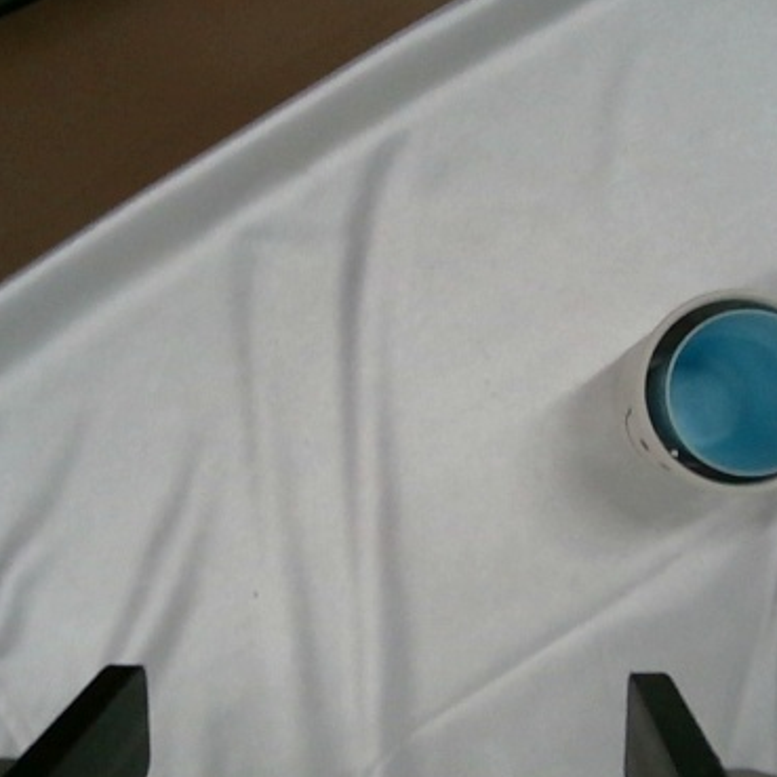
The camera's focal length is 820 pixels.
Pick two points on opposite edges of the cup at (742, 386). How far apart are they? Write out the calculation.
True size ≈ 8.8 cm
Edge pixels: (729, 490), (755, 296)
Size in pixels = sqrt((755 - 729)^2 + (490 - 296)^2) = 196 px
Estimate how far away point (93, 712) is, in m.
0.130
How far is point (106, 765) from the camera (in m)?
0.133
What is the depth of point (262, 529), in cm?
46.0
